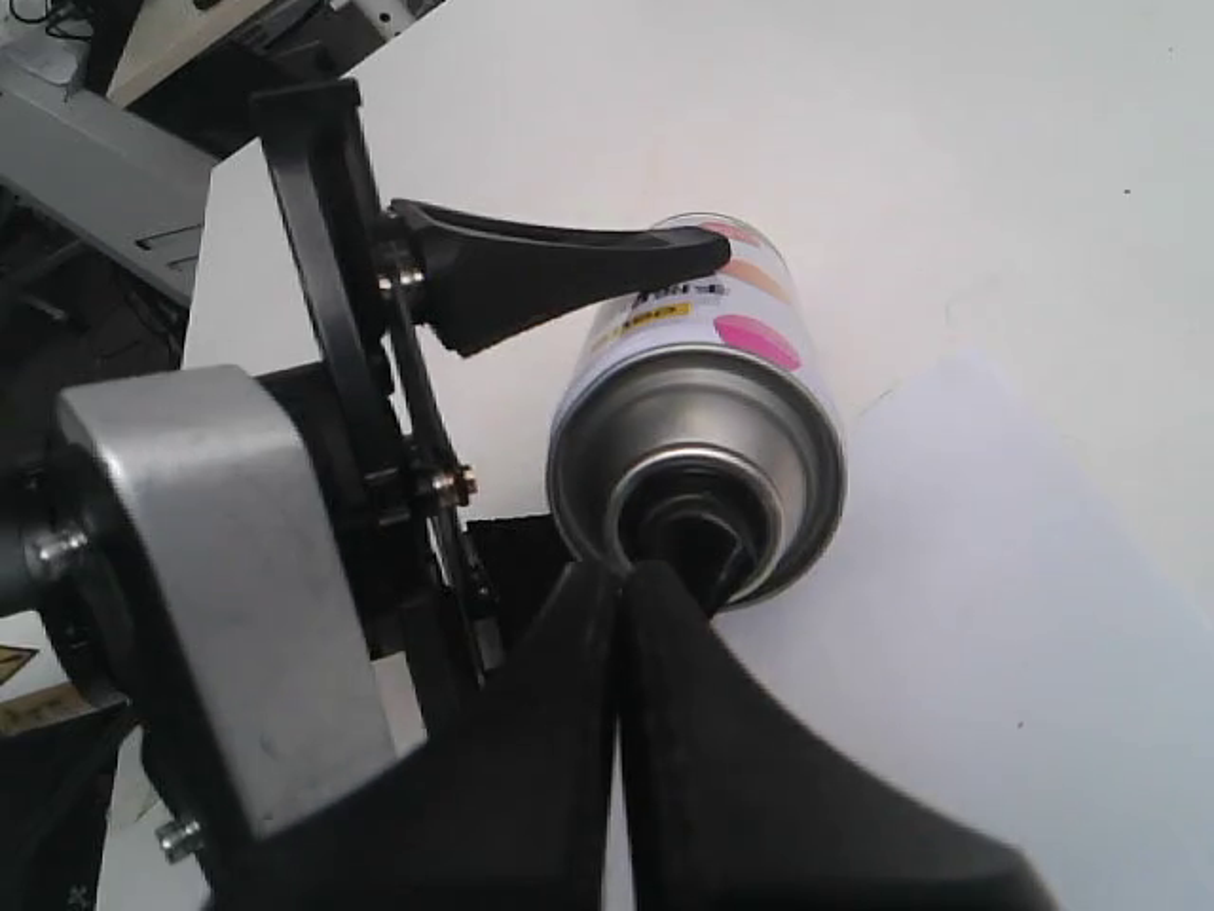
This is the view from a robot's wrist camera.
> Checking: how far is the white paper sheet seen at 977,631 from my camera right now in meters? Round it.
0.27 m
